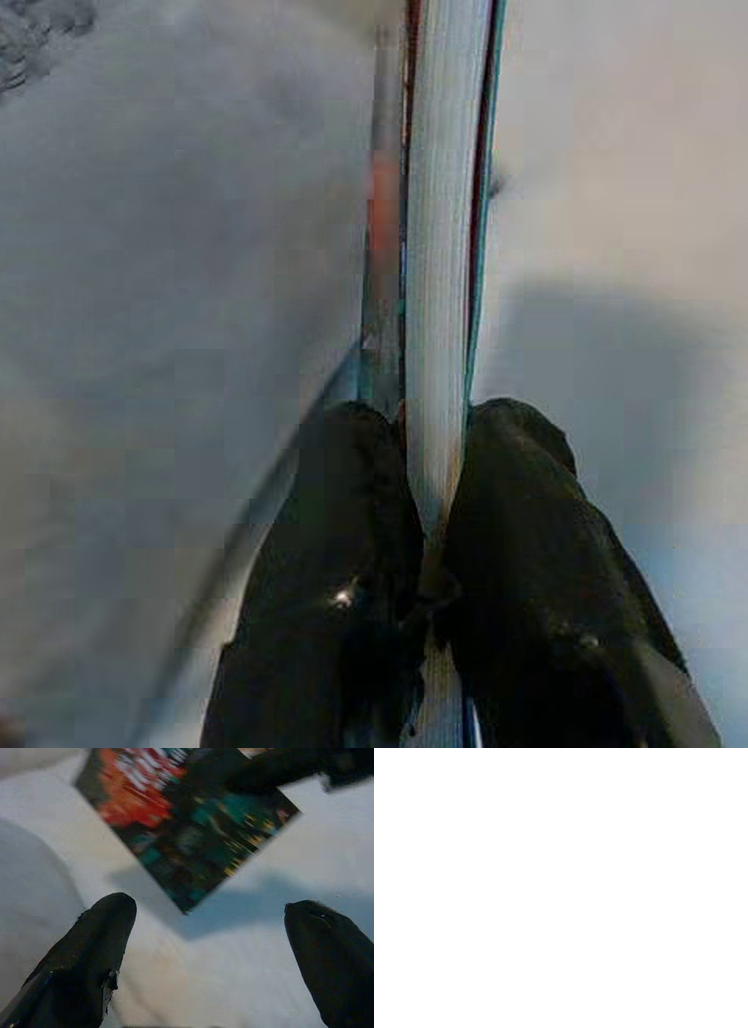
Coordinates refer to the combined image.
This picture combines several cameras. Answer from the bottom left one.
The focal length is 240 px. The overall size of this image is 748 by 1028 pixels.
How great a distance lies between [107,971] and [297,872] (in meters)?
0.367

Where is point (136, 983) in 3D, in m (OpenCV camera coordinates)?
(-0.062, 0.114, 0.283)

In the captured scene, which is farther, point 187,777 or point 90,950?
point 187,777

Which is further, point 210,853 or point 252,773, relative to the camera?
point 210,853

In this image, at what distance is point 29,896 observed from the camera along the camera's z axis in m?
0.217

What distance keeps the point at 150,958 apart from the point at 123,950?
0.224m

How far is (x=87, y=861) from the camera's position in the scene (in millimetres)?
474

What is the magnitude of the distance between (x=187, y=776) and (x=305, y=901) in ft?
0.642

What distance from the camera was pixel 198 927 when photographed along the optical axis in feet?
1.071

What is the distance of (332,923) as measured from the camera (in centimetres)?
7.6

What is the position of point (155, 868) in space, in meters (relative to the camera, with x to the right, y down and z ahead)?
(-0.039, -0.023, 0.277)

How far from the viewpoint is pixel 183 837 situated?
25.6cm

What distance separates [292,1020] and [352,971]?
22.5 centimetres

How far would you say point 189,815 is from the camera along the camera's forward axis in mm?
249

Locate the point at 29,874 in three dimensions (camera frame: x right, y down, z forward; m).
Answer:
(-0.163, -0.014, 0.246)

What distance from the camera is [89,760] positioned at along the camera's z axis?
28.4 centimetres

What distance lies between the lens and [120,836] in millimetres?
287

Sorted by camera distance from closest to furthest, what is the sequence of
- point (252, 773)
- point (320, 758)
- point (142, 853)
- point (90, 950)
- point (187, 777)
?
1. point (90, 950)
2. point (320, 758)
3. point (252, 773)
4. point (187, 777)
5. point (142, 853)

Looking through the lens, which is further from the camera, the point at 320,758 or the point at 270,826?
the point at 270,826

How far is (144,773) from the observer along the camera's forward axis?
0.847ft

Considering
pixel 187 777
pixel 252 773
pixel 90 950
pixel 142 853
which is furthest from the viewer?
pixel 142 853

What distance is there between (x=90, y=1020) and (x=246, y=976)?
0.239 metres

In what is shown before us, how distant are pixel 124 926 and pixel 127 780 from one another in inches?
9.05
